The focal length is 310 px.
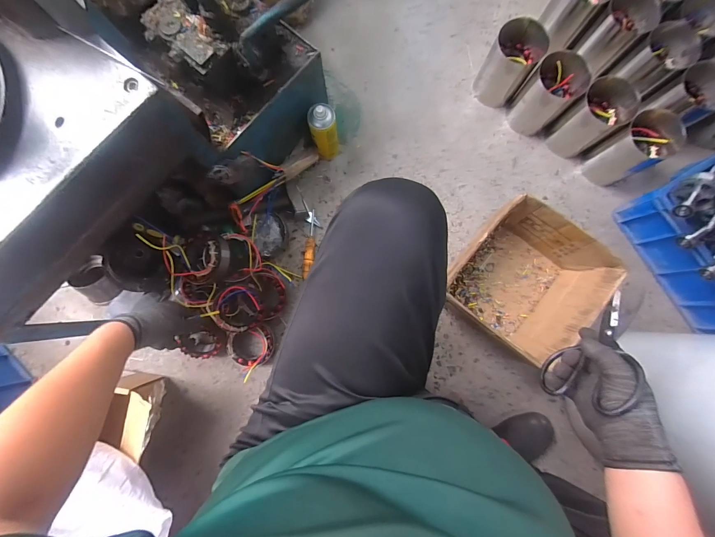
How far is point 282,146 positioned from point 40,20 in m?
0.415

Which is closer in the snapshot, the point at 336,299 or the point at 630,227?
the point at 336,299

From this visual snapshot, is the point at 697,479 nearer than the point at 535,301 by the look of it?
Yes

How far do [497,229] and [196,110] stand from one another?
71.8 centimetres

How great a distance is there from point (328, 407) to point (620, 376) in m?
0.356

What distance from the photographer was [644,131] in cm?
75.3

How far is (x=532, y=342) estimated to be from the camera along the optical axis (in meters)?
0.728

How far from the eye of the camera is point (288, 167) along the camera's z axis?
2.525 feet

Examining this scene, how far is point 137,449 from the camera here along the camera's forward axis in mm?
595

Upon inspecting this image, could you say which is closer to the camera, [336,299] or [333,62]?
[336,299]

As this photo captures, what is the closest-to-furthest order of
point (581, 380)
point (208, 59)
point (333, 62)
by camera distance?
1. point (581, 380)
2. point (208, 59)
3. point (333, 62)

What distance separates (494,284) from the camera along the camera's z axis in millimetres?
790

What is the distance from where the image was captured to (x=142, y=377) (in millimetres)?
756

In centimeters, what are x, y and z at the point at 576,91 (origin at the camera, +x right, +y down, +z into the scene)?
(53.1, -42.8, 74.2)

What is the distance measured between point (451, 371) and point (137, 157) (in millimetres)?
784

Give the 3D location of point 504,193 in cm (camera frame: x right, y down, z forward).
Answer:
(40.2, -20.4, 84.0)

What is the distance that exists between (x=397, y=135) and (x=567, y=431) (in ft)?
2.853

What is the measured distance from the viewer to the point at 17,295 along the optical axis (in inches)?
17.34

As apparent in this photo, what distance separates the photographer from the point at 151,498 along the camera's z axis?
0.566m

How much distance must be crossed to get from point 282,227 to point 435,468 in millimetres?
653

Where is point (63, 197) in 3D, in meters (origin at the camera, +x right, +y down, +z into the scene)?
(-0.384, -0.093, 0.401)

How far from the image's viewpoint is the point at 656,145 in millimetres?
727

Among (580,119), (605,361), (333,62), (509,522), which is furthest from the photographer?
(333,62)
